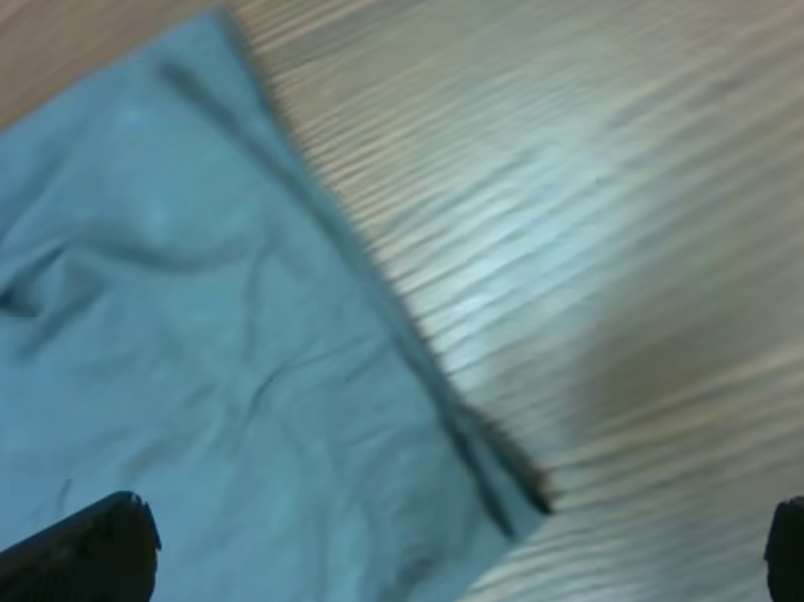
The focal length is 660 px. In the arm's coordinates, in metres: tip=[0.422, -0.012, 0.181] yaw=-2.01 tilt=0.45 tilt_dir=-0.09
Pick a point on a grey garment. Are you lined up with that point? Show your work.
Grey garment: pixel (124, 330)
Where the gripper would land: (534, 371)
Offset right in the picture ≈ -0.193 m
Offset up in the picture ≈ 0.014 m
Picture right, in the arm's axes = (cos(yaw), sin(yaw)) = (cos(-2.01), sin(-2.01)) = (-0.425, -0.905)
Picture up, in the arm's axes = (-sin(yaw), cos(yaw)) = (0.905, -0.425)
Move = offset right × picture right + offset up × picture up = -0.193 × (-0.425, -0.905) + 0.014 × (0.905, -0.425) = (0.095, 0.169) m
Target = tip + move = (0.422, -0.012) + (0.095, 0.169) = (0.517, 0.157) m
Length of the move = √(0.095² + 0.169²) = 0.194 m
Lined up (within 0.02 m)? 0.194 ≥ 0.02, so no
